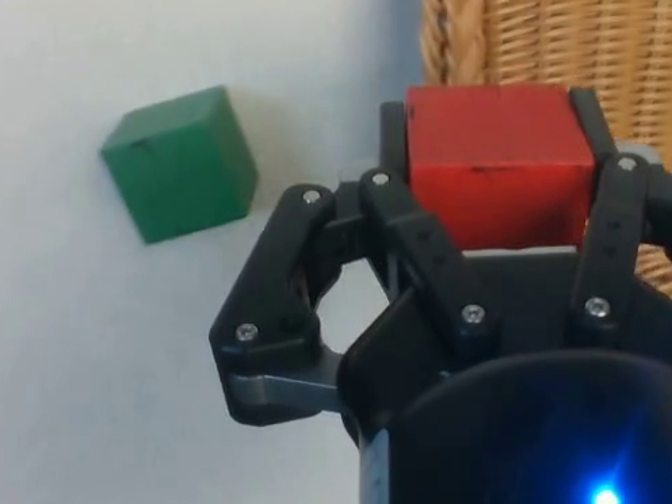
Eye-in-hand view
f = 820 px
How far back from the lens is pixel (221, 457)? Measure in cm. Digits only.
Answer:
50.8
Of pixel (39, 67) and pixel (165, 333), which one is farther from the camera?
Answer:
pixel (165, 333)
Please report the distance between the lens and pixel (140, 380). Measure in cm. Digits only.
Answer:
47.9
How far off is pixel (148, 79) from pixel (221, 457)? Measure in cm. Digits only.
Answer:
23.7
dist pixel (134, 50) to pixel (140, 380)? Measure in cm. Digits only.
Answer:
19.1
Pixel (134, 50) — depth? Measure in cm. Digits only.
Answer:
38.6
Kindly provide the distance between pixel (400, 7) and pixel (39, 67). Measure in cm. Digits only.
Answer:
16.9
